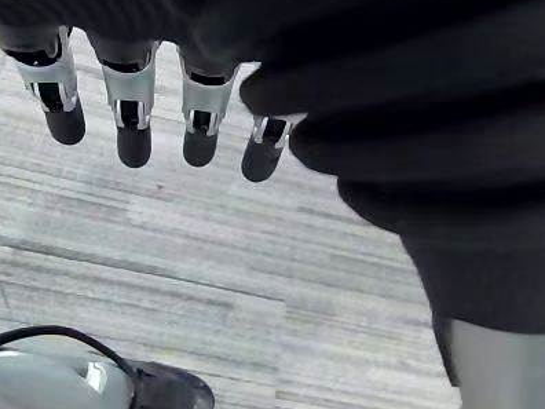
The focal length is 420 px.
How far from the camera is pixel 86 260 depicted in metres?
0.532

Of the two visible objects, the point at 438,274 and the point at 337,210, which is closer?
the point at 438,274

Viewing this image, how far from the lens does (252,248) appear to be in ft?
1.989

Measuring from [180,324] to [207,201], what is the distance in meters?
0.180

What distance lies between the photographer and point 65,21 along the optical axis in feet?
0.226

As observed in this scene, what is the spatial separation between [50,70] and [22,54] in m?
0.035

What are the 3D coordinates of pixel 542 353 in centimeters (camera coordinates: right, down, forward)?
(7.0, 3.9, 11.6)

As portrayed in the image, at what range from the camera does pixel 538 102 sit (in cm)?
7.8

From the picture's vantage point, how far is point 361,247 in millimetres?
654

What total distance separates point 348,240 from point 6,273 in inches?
19.10

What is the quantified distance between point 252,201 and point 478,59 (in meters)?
0.560

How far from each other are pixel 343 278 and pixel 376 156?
55.6 cm

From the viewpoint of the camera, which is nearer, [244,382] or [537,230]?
[537,230]

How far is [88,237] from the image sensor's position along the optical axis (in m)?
0.543

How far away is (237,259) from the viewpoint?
1.952 feet

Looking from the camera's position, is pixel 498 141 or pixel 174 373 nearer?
pixel 498 141

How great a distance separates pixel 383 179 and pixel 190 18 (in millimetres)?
57

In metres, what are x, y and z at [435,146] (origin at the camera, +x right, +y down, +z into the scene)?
(0.032, -0.011, 0.087)

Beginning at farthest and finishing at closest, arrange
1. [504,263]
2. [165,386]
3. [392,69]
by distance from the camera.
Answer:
[165,386] → [504,263] → [392,69]

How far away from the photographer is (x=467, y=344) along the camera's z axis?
0.128 m

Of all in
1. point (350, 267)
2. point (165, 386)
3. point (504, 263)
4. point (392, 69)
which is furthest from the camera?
point (350, 267)

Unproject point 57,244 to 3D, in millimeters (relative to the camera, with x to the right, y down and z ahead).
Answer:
(-289, 53, 527)

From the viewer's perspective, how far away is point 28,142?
0.559m
